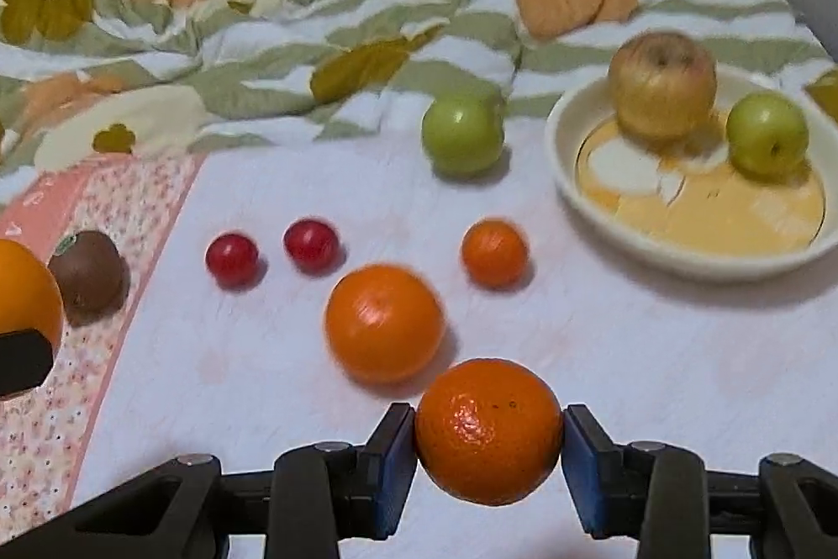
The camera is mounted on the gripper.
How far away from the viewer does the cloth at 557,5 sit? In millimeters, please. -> 901
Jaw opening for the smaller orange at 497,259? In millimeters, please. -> 35
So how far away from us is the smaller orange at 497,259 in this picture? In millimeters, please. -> 324
